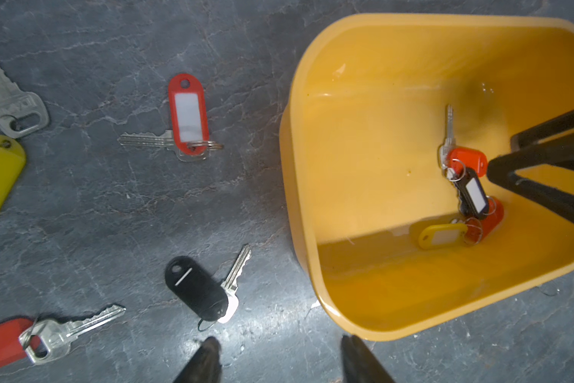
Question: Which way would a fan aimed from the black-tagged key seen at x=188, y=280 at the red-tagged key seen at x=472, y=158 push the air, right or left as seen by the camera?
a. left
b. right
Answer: b. right

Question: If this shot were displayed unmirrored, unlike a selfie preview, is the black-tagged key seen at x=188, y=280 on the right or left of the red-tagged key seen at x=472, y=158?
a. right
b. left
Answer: b. left

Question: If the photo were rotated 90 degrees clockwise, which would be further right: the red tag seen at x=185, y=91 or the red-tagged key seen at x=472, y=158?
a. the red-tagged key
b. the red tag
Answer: b. the red tag

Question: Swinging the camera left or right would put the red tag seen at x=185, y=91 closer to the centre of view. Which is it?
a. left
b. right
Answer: a. left

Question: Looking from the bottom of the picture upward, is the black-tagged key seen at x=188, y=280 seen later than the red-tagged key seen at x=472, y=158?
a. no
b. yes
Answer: a. no

